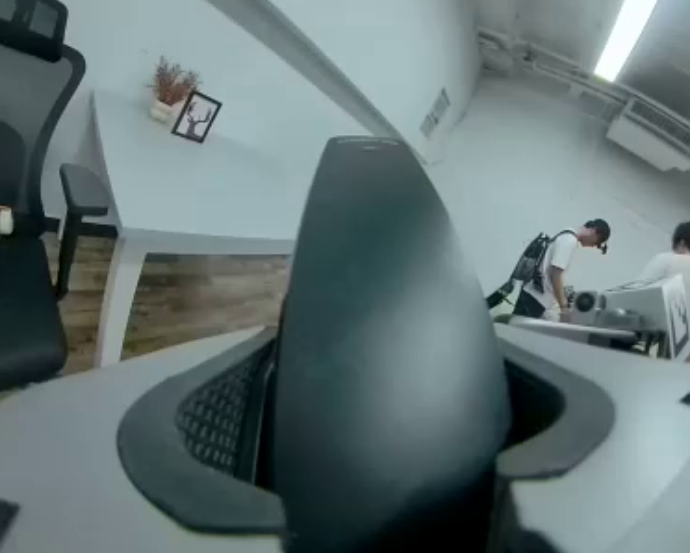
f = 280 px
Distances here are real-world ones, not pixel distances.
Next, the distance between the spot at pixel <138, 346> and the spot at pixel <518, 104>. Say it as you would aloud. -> Four hundred three centimetres.
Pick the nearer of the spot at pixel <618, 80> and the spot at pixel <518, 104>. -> The spot at pixel <618, 80>.
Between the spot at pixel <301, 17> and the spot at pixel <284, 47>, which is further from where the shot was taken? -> The spot at pixel <284, 47>.
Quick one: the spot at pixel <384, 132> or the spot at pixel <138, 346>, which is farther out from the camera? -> The spot at pixel <384, 132>.
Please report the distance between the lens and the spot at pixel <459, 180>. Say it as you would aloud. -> Three hundred seven centimetres.
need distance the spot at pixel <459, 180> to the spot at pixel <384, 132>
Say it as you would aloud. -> One hundred twenty-six centimetres.
